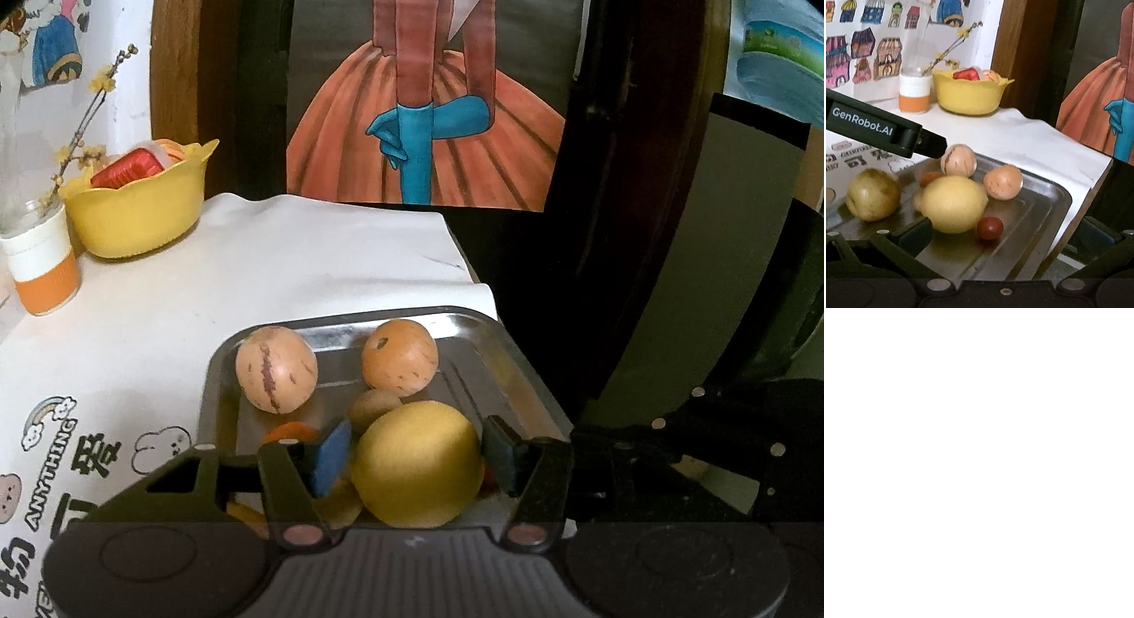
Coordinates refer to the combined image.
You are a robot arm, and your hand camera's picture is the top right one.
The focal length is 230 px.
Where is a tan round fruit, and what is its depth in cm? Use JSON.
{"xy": [1003, 182], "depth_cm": 26.3}
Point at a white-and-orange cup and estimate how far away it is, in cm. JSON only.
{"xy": [914, 92], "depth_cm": 48.9}
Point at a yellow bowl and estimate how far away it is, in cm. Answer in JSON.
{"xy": [969, 94], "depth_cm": 51.4}
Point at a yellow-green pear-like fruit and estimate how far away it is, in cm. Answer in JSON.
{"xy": [872, 194], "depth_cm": 18.3}
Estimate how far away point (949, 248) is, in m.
0.20
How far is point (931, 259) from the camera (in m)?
0.18
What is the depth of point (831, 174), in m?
0.25
